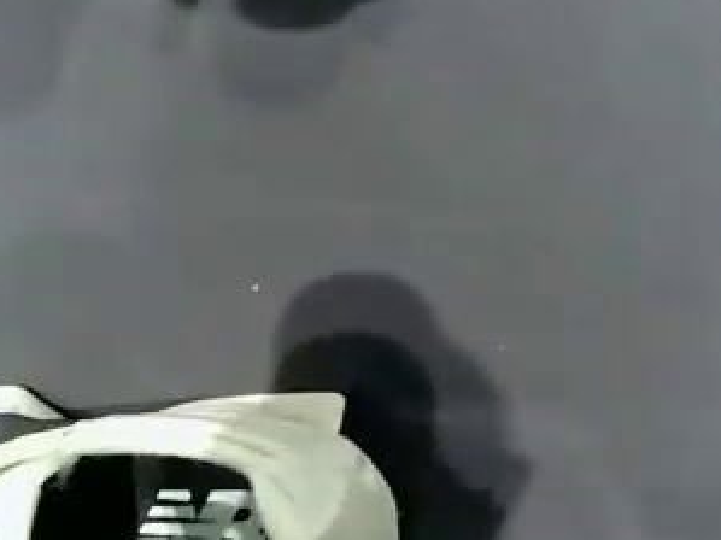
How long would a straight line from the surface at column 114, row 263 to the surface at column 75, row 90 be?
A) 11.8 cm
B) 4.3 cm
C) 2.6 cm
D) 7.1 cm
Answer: A
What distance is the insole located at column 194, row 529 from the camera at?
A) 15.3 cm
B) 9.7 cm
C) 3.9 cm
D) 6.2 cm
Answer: A
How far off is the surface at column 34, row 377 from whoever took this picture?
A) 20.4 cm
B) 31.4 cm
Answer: A
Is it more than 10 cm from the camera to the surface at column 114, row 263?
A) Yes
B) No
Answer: A
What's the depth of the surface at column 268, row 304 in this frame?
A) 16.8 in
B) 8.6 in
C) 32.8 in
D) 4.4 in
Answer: B
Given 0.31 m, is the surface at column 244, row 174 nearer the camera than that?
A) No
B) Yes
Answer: B
